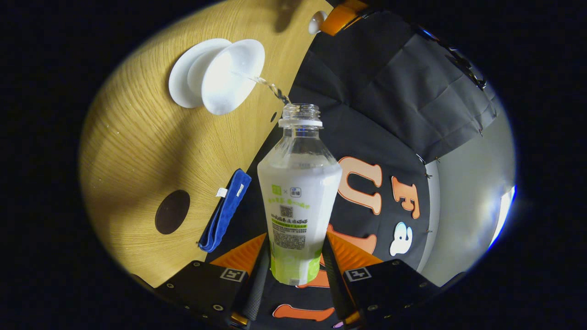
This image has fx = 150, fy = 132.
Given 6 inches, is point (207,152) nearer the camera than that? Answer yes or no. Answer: No.
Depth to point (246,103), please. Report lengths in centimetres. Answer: It's 26.7 centimetres away.
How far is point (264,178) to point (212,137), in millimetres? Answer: Around 187 millimetres, point to point.
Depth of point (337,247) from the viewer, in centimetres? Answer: It's 10.1 centimetres away.
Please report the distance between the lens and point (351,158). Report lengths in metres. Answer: About 0.684 metres.
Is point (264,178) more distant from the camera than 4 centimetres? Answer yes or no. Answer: Yes.
